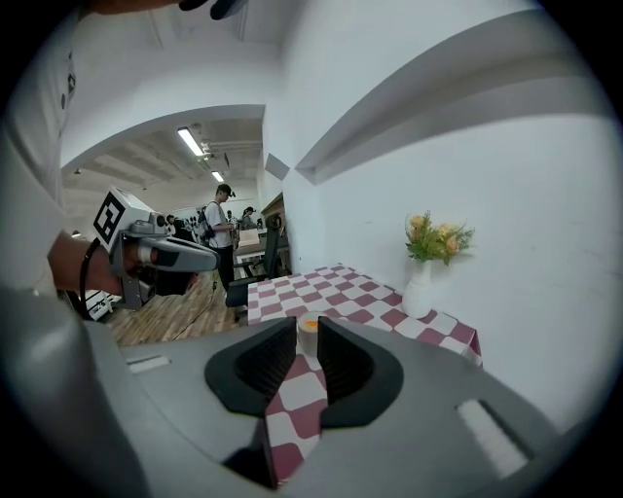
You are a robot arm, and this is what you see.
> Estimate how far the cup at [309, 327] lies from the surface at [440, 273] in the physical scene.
Somewhere around 43.9 centimeters.
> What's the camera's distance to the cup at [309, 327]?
The depth is 31.2 centimeters.
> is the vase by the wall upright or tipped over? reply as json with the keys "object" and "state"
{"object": "vase", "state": "upright"}
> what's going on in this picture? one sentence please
a gripper is held over a table with a checkered cloth, with a small cup between its jaws, a white vase of flowers by the wall, and people standing in a room in the background.
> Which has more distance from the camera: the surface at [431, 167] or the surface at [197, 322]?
The surface at [197, 322] is further away.
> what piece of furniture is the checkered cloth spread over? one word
table
